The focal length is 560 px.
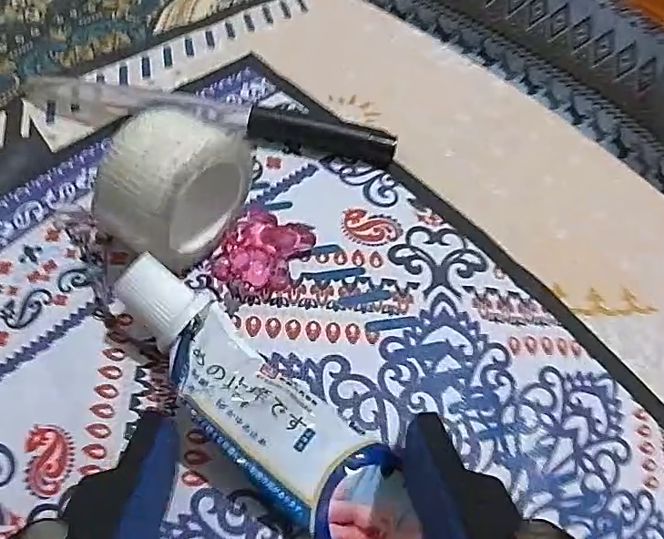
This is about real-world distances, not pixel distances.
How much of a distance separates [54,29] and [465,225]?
19.3cm

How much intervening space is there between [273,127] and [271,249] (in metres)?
0.045

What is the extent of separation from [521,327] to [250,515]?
90mm

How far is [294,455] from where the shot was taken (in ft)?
0.377

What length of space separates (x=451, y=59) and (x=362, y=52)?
3.9cm

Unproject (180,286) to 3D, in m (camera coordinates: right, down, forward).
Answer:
(-0.034, 0.004, 0.126)

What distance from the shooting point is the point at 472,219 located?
173mm

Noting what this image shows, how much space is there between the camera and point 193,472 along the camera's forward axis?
0.118 meters

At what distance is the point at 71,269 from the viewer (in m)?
0.143

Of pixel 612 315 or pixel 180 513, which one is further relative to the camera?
pixel 612 315

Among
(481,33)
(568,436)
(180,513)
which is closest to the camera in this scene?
(180,513)

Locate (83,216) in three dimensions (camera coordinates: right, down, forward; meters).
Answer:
(-0.072, -0.016, 0.153)

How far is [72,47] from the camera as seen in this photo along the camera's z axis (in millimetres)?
203

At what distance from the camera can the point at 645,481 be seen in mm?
132

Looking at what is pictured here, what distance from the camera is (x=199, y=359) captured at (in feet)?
0.391

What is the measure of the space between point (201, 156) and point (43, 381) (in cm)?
6.8

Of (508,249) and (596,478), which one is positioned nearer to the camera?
(596,478)

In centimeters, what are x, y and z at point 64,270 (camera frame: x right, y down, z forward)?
(-7.3, 0.0, 14.2)

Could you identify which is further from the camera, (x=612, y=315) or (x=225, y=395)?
(x=612, y=315)

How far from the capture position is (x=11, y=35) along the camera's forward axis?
0.683 ft

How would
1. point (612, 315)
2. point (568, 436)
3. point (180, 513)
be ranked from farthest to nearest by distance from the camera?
point (612, 315) → point (568, 436) → point (180, 513)

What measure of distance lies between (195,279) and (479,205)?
0.093 metres

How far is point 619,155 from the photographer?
0.274 metres
